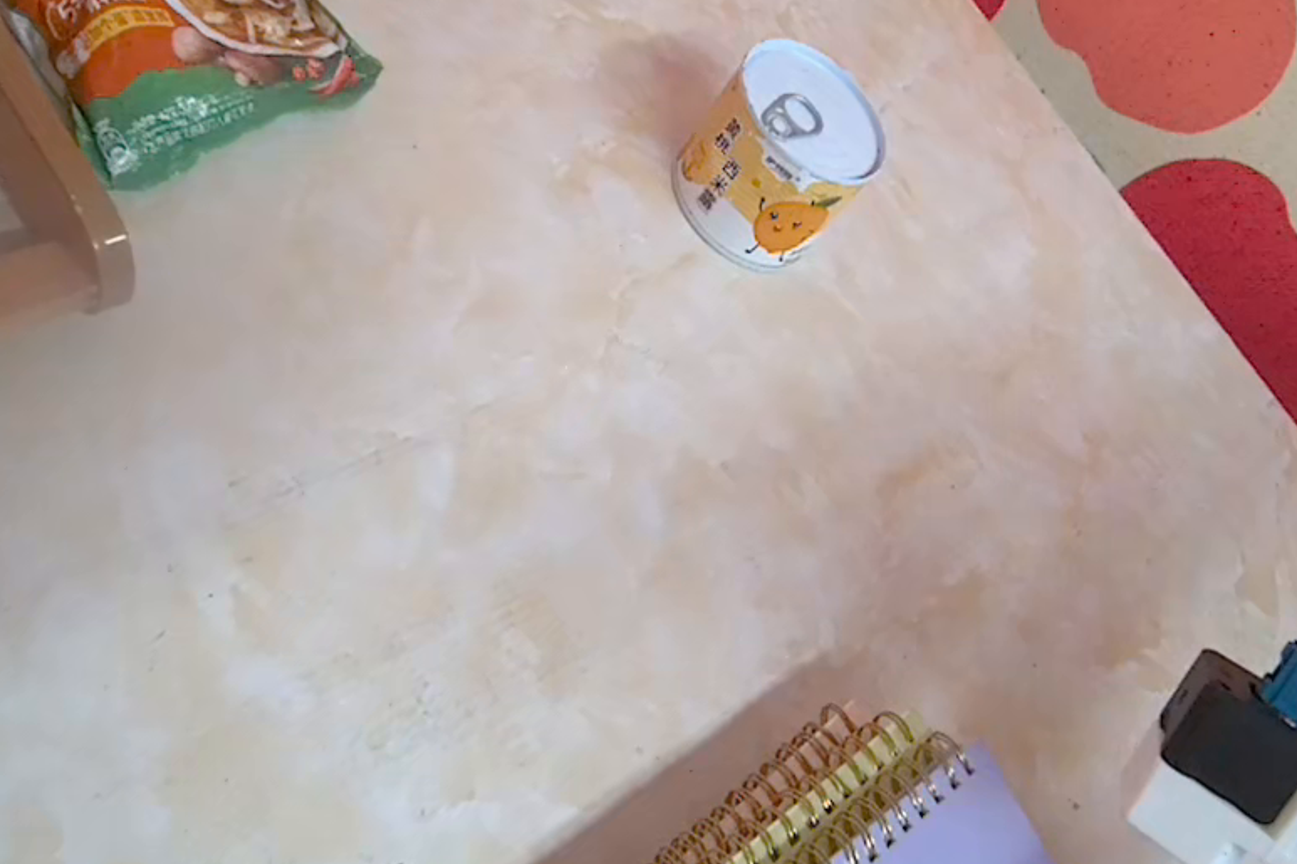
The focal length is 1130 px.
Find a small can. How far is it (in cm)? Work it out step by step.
Position in the image: (782, 153)
Endpoints: (699, 232), (850, 75)
Span in pixels = sqrt((850 - 699)^2 + (232 - 75)^2) = 218 px
True span: about 9.5 cm
Distance = focal length * true span / span in pixels = 1130 * 9.5 / 218 = 49.2 cm
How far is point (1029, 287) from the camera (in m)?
0.608
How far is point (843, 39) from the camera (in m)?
0.647
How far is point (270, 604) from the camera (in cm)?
33.8
